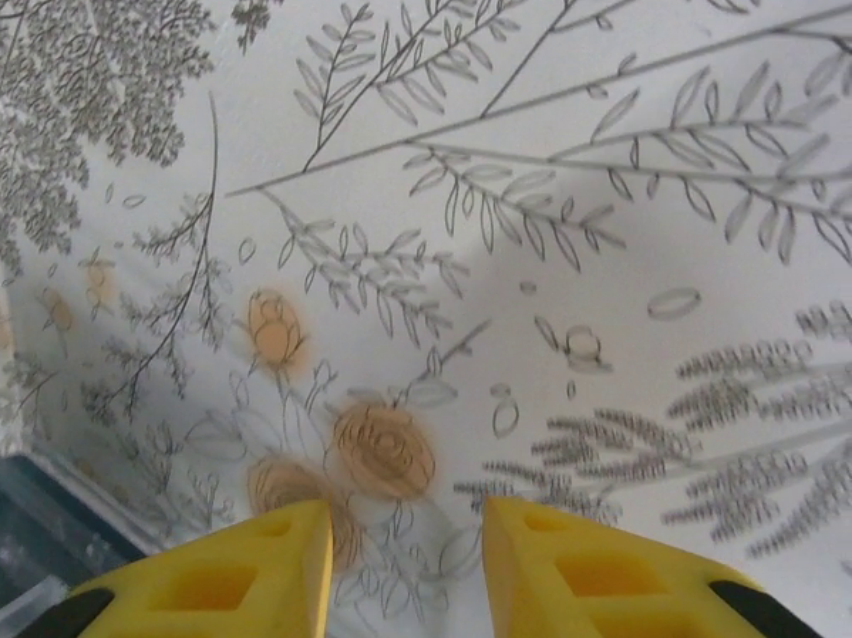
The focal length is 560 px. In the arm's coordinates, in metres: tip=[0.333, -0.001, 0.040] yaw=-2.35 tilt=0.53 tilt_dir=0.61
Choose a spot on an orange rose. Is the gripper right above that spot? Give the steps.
Orange rose: pixel (386, 452)
Spot straight below the gripper: (476, 439)
Gap right in the image ≈ -0.023 m
Gap up in the image ≈ -0.010 m
Image right, in the arm's axes = (cos(yaw), sin(yaw)) = (cos(-2.35), sin(-2.35)) = (-0.703, -0.711)
Image up, in the arm's axes = (-sin(yaw), cos(yaw)) = (0.711, -0.703)
Move = gap right × image right + gap up × image up = -0.023 × (-0.703, -0.711) + (-0.010) × (0.711, -0.703) = (0.009, 0.023) m
Goal = tip + move = (0.333, -0.001) + (0.009, 0.023) = (0.342, 0.022) m
Distance to move = √(0.009² + 0.023²) = 0.025 m
Lined up (within 0.02 m)? 0.025 ≥ 0.02, so no
